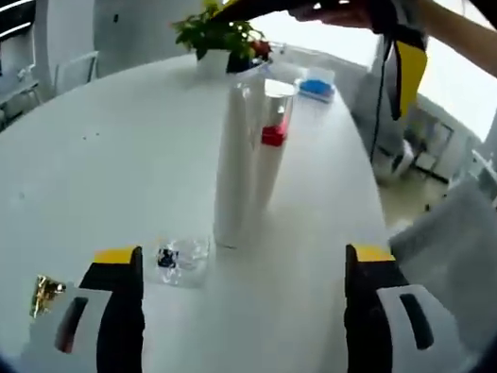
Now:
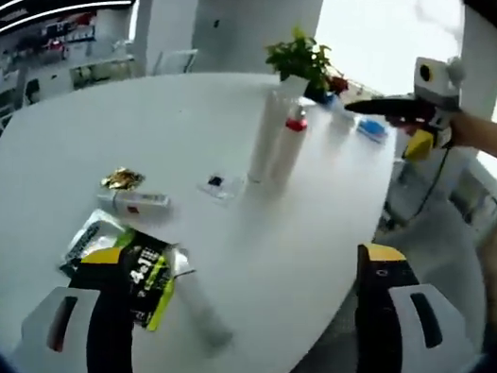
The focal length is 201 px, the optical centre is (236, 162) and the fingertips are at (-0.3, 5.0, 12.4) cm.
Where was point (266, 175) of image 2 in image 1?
[244, 232]
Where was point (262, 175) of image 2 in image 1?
[238, 235]
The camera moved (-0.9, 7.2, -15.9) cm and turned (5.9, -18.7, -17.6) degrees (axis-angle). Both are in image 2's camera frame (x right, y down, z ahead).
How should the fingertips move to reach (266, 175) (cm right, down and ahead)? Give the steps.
Same point in image 1: (244, 232)
Lens distortion: small
Corrected for the turn = (244, 232) rotated by (-5.9, 18.7, 17.6) degrees = (286, 270)
Shift in y = 270 − 175 = 95 px
Pixels from centre = 270 − 162 = 108 px
Depth = (focal length × move down − pixels from centre × move ahead) / shift = (201 × 7.2 − 108 × (-15.9)) / 95 = (1447.2 − (-1717.2)) / 95 = 3164.4 / 95 = 33.3 cm
Right of the camera = (x − centre x) × depth / focal length = (266 − 236) × 33.3 / 201 = 5.0 cm
Down from the camera = (y − centre y) × depth / focal length = (175 − 162) × 33.3 / 201 = 2.2 cm
From the fingertips = (right, down, depth) − fingertips = (5.0, 2.2, 33.3) − (-0.3, 5.0, 12.4) = (5.3, -2.8, 20.9) cm
Between the fingers? no
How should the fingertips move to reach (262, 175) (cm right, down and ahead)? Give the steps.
Same point in image 1: (238, 235)
Lens distortion: small
Corrected for the turn = (238, 235) rotated by (-5.9, 18.7, 17.6) degrees = (279, 270)
Shift in y = 270 − 175 = 95 px
Pixels from centre = 270 − 162 = 108 px
Depth = (focal length × move down − pixels from centre × move ahead) / shift = (201 × 7.2 − 108 × (-15.9)) / 95 = (1447.2 − (-1717.2)) / 95 = 3164.4 / 95 = 33.3 cm
Right of the camera = (x − centre x) × depth / focal length = (262 − 236) × 33.3 / 201 = 4.3 cm
Down from the camera = (y − centre y) × depth / focal length = (175 − 162) × 33.3 / 201 = 2.2 cm
From the fingertips = (right, down, depth) − fingertips = (4.3, 2.2, 33.3) − (-0.3, 5.0, 12.4) = (4.6, -2.8, 20.9) cm
Between the fingers? no
